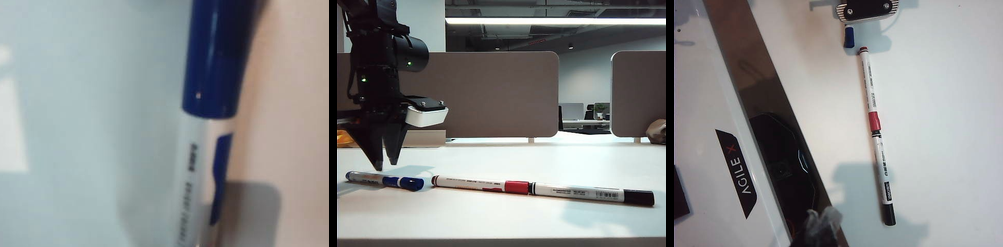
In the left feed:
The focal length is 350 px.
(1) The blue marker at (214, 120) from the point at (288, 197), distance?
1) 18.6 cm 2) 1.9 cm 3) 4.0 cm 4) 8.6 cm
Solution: 3
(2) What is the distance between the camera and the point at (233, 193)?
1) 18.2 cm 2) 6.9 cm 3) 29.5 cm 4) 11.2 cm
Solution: 4
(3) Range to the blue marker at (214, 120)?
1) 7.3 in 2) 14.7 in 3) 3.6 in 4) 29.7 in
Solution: 3
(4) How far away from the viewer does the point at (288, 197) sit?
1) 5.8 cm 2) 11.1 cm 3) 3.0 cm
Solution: 2
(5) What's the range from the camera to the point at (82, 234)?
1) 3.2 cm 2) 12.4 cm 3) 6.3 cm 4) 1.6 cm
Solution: 2
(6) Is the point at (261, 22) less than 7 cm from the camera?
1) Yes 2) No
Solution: 2
